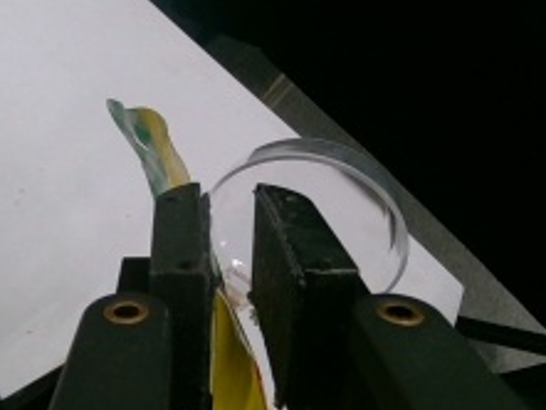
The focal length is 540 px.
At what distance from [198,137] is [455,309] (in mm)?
266

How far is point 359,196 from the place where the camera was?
0.663 feet

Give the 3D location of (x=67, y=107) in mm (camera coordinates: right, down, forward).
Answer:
(-141, -68, 355)

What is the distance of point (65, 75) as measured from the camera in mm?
366

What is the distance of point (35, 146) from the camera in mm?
325

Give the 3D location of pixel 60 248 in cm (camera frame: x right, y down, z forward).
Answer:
(-12.6, 2.6, 30.4)

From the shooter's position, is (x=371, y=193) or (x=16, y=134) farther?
(x=16, y=134)

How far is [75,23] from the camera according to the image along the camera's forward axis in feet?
1.296

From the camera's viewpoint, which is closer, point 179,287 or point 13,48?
point 179,287

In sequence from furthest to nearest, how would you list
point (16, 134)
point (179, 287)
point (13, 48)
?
point (13, 48), point (16, 134), point (179, 287)

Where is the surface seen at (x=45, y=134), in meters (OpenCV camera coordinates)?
(-0.148, -0.047, 0.334)

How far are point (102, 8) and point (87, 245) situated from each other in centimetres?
21.3

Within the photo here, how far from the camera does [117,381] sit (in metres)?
0.059

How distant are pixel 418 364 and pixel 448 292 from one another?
45.2cm

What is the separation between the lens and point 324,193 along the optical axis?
0.662 ft

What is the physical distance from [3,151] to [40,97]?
5.4cm

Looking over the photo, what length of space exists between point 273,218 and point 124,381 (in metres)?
0.047

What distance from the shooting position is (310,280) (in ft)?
0.264

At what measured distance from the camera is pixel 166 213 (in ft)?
0.327

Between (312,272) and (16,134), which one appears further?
(16,134)

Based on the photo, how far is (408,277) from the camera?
47.6cm

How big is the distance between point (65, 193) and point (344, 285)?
0.918 feet

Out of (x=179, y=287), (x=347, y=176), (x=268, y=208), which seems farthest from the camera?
(x=347, y=176)
